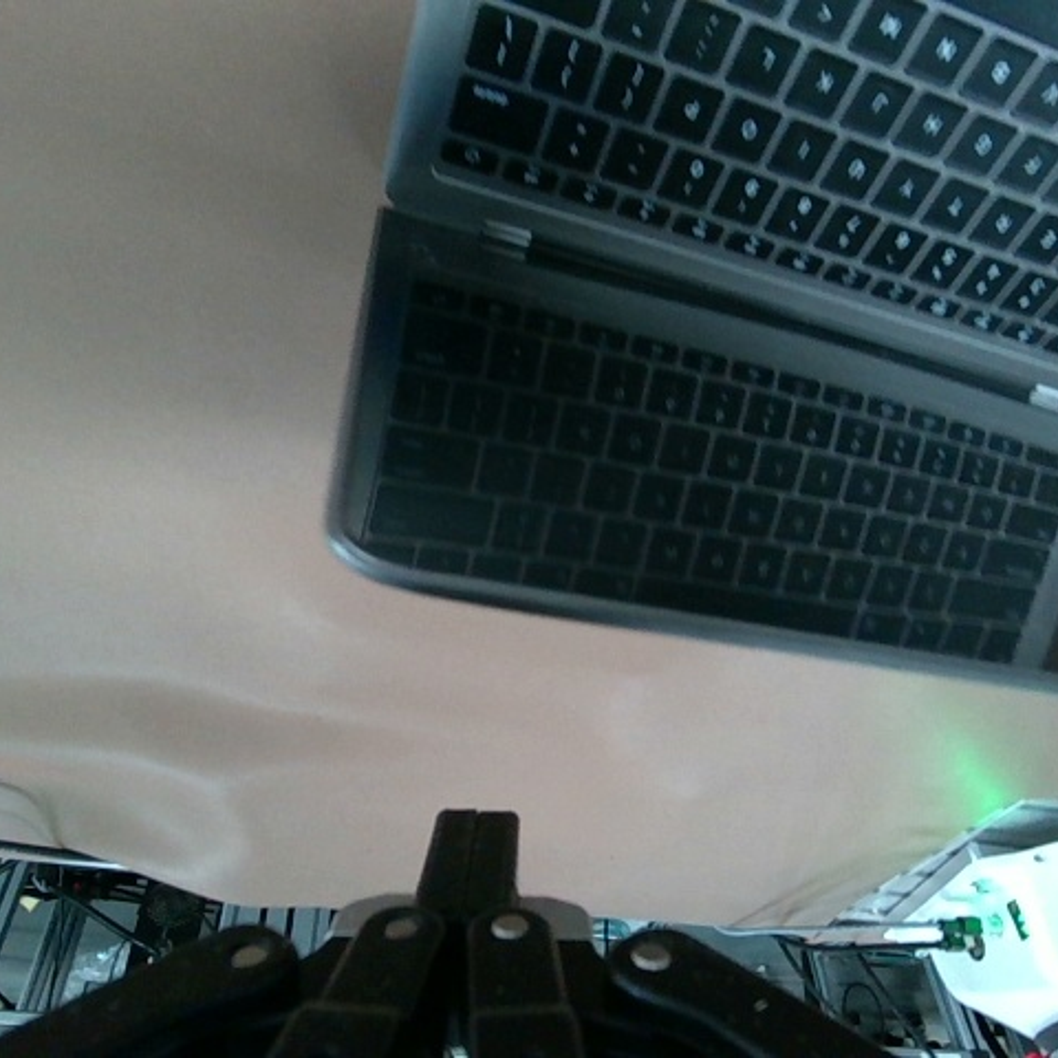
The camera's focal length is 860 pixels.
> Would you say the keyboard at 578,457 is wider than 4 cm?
yes
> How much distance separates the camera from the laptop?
29.8 cm
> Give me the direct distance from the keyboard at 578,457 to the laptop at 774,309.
9.0 cm
